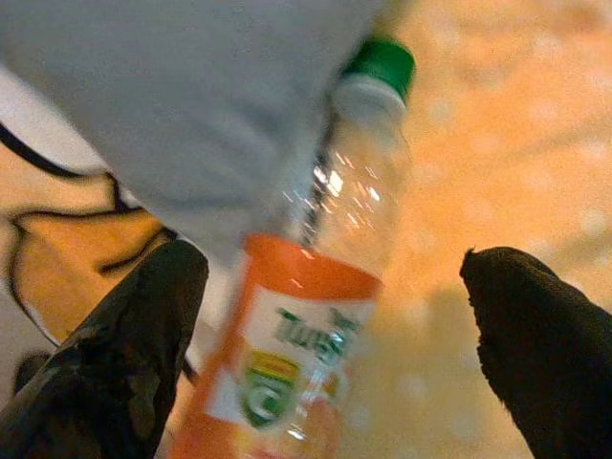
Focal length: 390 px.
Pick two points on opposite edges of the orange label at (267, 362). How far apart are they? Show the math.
True size ≈ 4.6 cm
Edge pixels: (221, 346), (345, 390)
Apparent size = √((345 - 221)² + (390 - 346)²) = 132 px
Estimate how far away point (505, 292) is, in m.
0.08
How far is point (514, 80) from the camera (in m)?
0.17
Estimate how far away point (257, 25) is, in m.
0.10
